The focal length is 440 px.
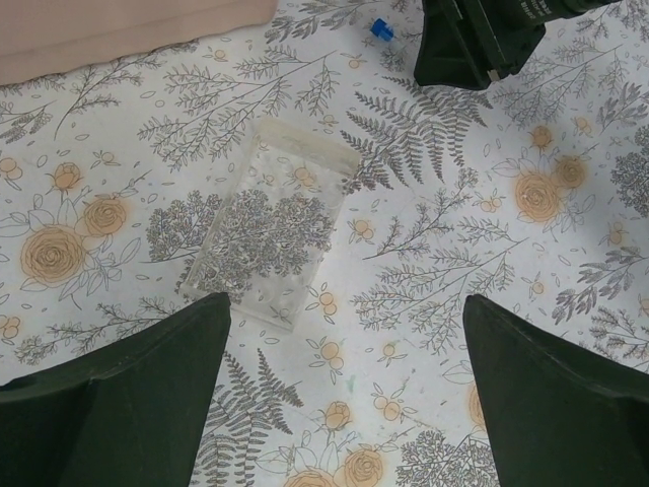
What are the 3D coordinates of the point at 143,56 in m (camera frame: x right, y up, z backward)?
(-0.138, 0.143, -0.343)

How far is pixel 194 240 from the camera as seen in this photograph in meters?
0.316

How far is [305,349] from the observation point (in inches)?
12.10

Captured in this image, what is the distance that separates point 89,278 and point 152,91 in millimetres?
145

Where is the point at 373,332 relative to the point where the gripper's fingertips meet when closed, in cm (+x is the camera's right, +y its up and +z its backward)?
(2.8, -4.4, -16.6)

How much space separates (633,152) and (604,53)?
10.2 cm

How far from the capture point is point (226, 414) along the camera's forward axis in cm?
29.3

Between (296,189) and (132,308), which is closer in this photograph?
(132,308)

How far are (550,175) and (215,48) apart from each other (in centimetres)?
29.5

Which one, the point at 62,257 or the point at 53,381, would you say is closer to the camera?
the point at 53,381

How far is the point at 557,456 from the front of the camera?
0.080 metres

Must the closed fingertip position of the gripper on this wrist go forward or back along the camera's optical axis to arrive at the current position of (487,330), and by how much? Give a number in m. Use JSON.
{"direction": "back", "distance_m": 0.026}

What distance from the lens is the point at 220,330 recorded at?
0.472 feet

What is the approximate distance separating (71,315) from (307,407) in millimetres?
168

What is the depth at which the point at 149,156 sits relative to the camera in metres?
0.326

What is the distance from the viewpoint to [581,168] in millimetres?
365

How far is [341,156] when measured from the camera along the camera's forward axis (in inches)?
13.47

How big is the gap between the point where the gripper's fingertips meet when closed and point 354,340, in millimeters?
171

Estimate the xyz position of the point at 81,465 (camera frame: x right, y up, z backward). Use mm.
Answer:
(-39, -35, -71)

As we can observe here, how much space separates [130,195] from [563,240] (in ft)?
1.110

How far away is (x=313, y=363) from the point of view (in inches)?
12.04

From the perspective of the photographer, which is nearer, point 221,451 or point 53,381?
point 53,381

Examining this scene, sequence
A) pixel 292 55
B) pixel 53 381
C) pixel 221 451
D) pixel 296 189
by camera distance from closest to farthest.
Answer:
1. pixel 53 381
2. pixel 221 451
3. pixel 296 189
4. pixel 292 55

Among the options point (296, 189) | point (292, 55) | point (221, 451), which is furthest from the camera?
point (292, 55)

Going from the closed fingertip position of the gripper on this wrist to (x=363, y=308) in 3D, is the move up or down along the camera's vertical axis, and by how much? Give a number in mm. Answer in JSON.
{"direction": "down", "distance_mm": 28}

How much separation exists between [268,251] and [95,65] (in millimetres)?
191

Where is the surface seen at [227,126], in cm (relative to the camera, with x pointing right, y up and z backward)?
(-7.3, 8.9, -33.8)
